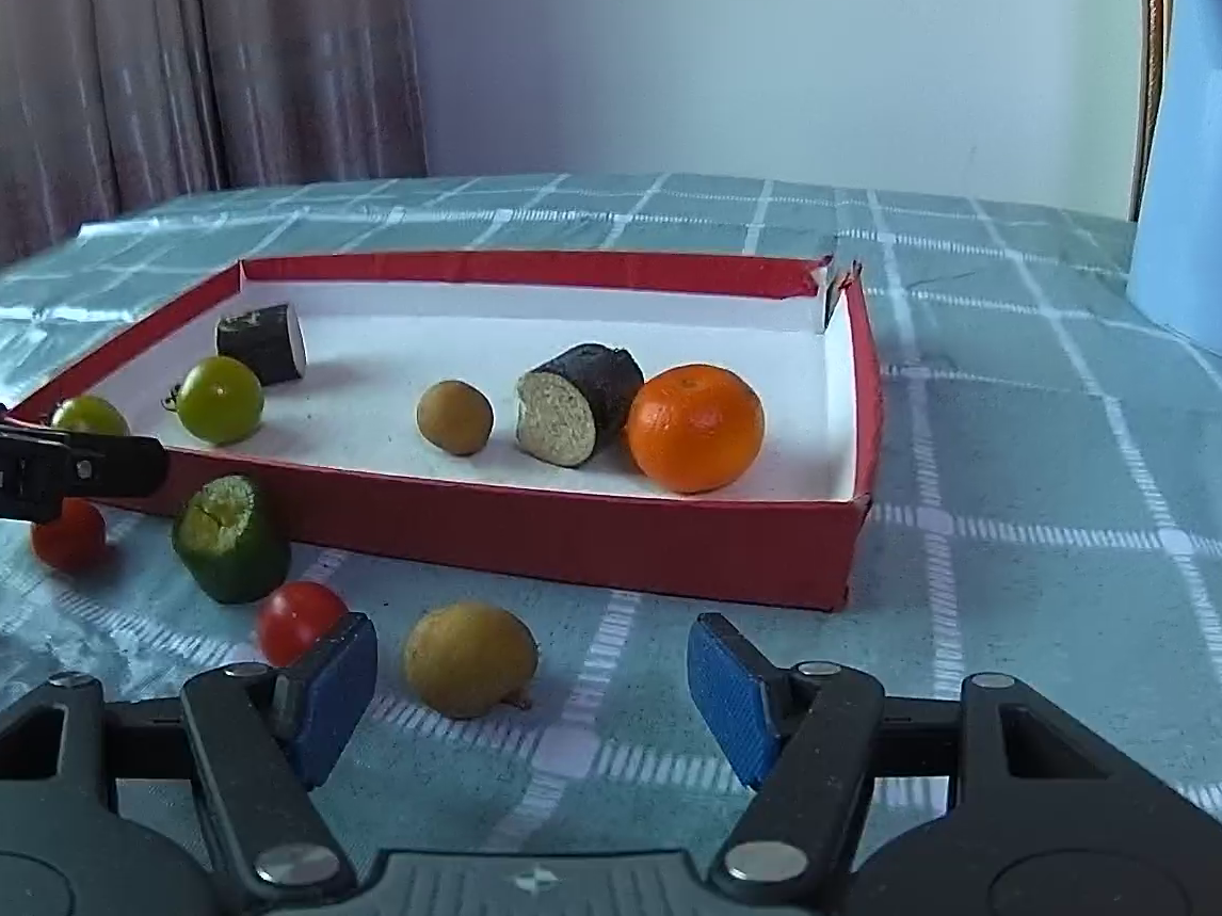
Query: To get the yellowish fruit located at [471, 659] sliding away from the orange located at [694, 424], which side of it do I hit, right or left, camera view?
A. left
B. right
Result: B
Query: From the camera's view, which side of the orange located at [694, 424] should I push, left or right, to slide it away from the yellowish fruit located at [471, 659]?
A. left
B. right
Result: A
Query: Sliding a ruler held flat across the picture from its top edge downward, which of the orange located at [694, 424] or the yellowish fruit located at [471, 659] does the ruler reach first?
A. the orange
B. the yellowish fruit
Result: A
